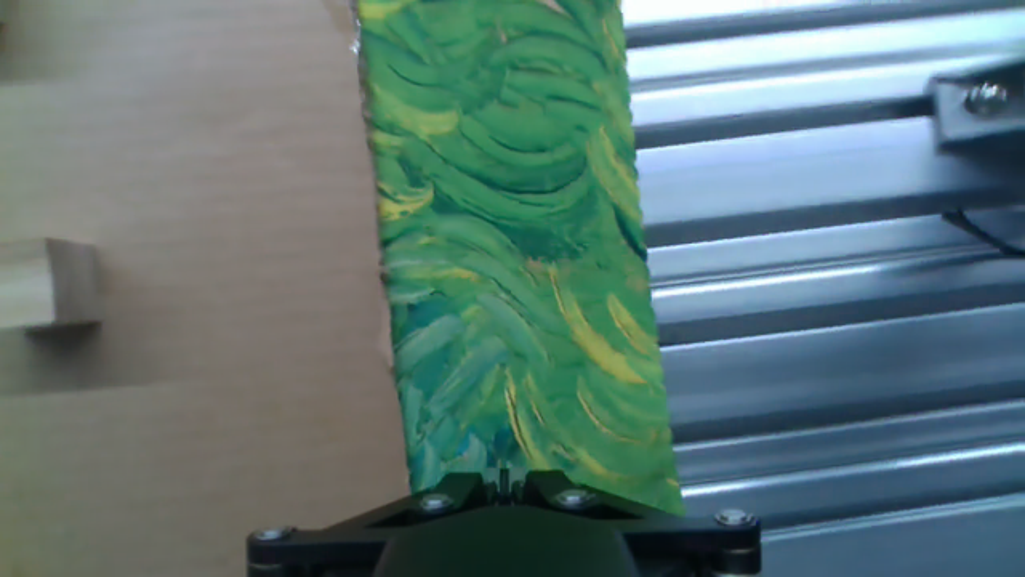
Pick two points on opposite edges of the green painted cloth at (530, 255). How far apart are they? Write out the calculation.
Actual size ≈ 10.4 cm
Opposite edges: (381, 274), (643, 241)
Size in pixels = √((643 − 381)² + (274 − 241)²) = 264 px
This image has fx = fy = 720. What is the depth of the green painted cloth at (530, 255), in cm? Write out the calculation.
Depth = focal length × actual size / size in pixels = 720 × 10.4 / 264 = 28.4 cm
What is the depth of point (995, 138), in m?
0.291
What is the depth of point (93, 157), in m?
0.271
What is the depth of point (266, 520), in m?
0.274
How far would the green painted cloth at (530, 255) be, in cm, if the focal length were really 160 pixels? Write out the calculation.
Depth = focal length × actual size / size in pixels = 160 × 10.4 / 264 = 6.3 cm
